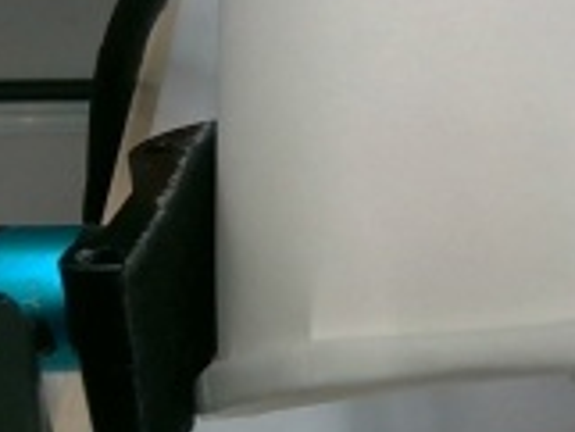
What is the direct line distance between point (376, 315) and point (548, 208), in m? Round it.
0.02 meters.

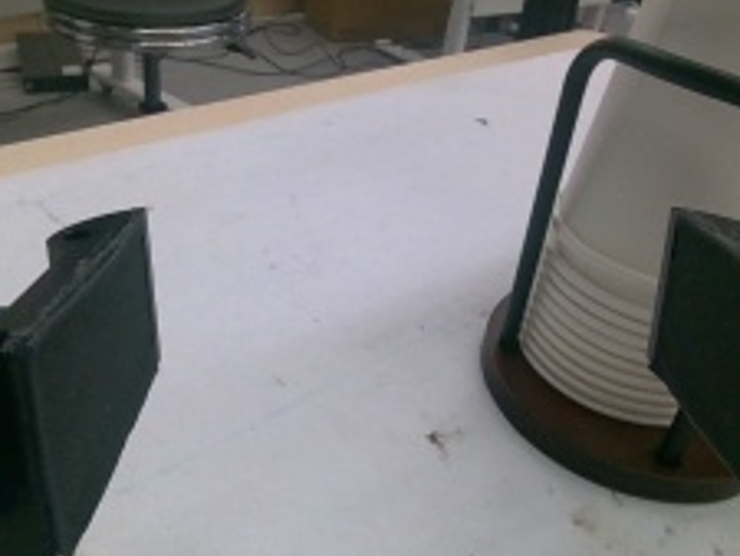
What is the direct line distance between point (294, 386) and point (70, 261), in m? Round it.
0.17 meters.

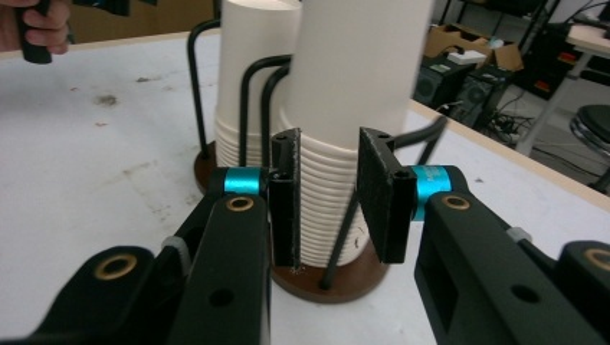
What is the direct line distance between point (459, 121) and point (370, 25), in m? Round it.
1.71 meters.

